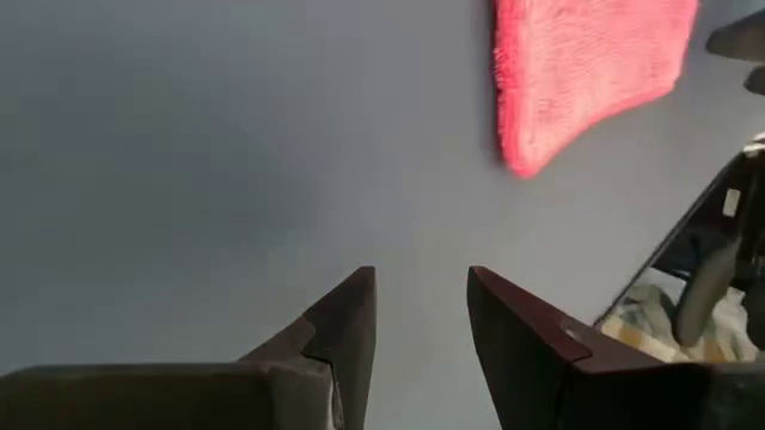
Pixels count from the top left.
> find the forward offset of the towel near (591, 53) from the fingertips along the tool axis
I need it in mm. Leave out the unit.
83
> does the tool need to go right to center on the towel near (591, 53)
yes
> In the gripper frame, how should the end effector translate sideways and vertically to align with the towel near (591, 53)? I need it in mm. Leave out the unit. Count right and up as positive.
(77, 66)
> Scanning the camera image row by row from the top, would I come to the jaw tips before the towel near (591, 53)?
no
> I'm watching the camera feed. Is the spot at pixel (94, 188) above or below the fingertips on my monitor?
above
